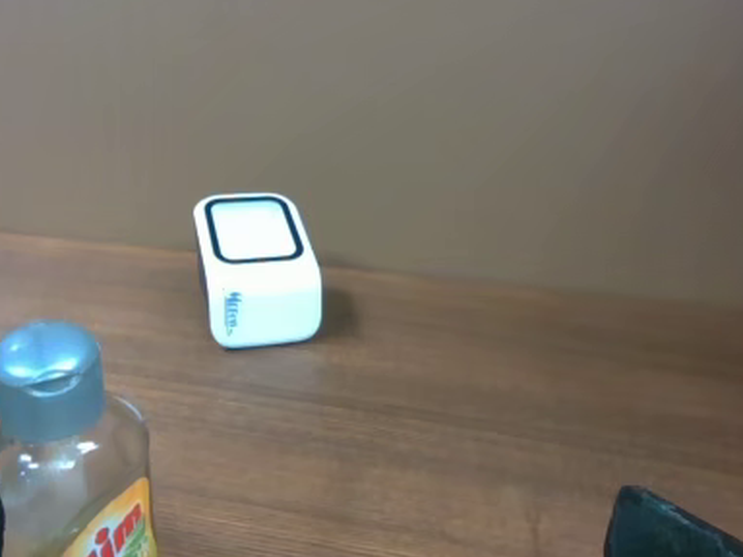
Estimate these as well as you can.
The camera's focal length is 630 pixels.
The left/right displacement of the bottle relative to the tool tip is 2.8 inches to the left.
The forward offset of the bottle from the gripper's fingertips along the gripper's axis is 3.0 inches.
